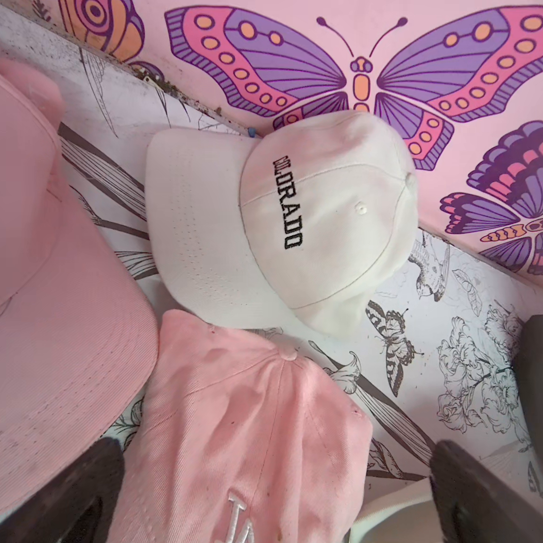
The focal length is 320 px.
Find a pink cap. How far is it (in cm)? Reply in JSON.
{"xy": [247, 455], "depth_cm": 19.5}
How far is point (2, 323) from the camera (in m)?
0.16
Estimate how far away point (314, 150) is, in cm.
24.6
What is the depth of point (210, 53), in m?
0.29
